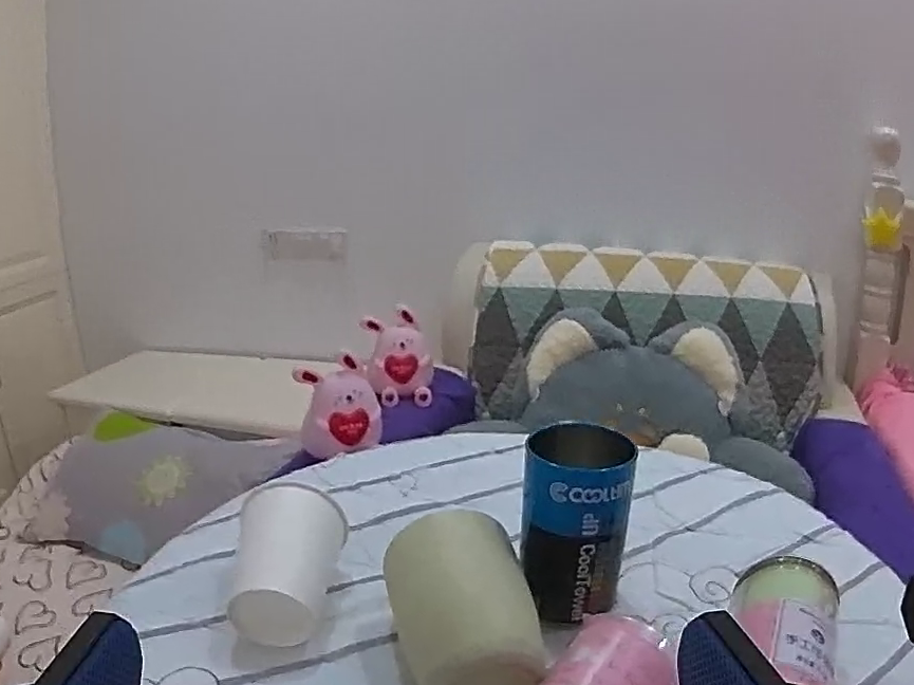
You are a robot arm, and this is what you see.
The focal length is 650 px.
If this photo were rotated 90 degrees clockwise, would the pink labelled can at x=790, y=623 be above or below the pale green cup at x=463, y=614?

Below.

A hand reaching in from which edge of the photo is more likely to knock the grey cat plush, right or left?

Right.

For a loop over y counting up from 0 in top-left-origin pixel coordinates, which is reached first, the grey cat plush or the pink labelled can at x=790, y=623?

The grey cat plush.

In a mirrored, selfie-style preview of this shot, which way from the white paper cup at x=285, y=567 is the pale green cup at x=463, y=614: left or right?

Left.

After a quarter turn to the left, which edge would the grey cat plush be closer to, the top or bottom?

Top.

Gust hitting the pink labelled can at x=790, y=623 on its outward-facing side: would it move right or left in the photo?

Left.

